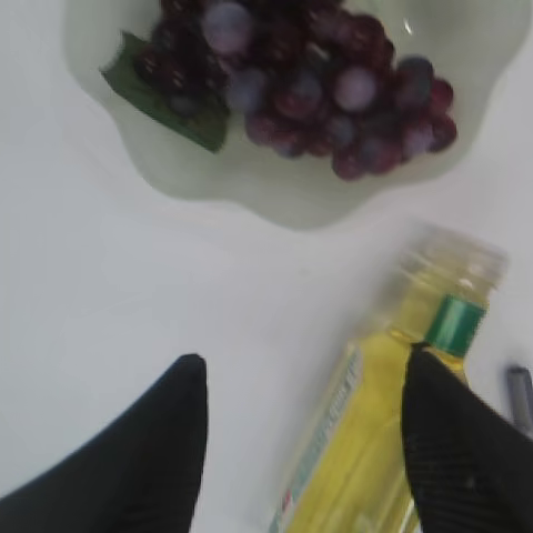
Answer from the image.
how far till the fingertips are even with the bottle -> 0.106m
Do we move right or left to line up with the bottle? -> right
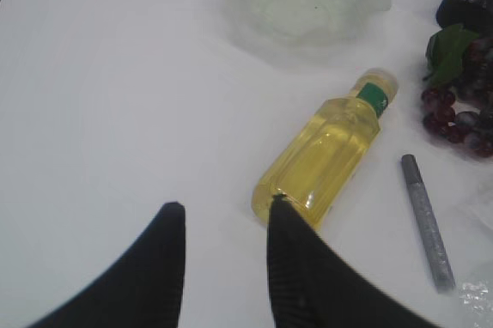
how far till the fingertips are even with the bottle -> 0.217m
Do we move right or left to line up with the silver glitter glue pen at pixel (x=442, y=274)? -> right
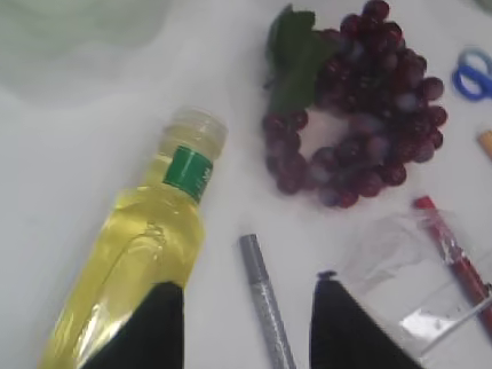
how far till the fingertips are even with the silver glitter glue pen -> 0.224m
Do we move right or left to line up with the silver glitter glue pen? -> right
